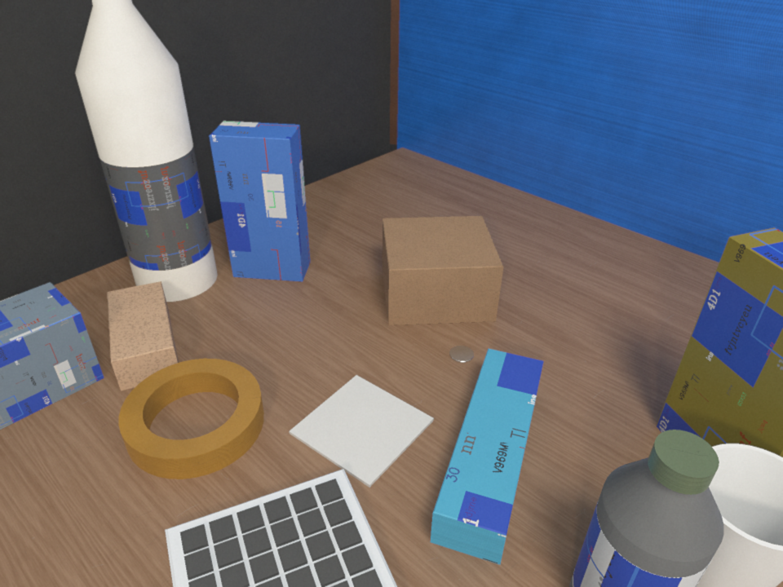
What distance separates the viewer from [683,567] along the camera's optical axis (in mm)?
301

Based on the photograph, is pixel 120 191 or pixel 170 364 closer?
pixel 170 364

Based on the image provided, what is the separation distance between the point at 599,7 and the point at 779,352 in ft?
1.598

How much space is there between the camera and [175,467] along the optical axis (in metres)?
0.451

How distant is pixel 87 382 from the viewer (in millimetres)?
537

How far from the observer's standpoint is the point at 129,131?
537 millimetres

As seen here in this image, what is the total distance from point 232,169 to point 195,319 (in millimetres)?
159

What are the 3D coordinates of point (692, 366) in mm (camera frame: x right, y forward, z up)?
(228, 454, -55)

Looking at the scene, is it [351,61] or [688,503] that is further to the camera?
[351,61]

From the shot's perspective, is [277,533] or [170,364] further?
[170,364]

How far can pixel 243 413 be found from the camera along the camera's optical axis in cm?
48.2

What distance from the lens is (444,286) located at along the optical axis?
0.592 m

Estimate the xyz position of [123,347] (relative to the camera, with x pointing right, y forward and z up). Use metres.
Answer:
(-0.237, 0.529, -0.048)

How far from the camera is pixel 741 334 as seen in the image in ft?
1.330

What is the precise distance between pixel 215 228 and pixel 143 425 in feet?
1.187

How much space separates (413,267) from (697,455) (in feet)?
1.083

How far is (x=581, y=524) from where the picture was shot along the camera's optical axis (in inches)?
16.95
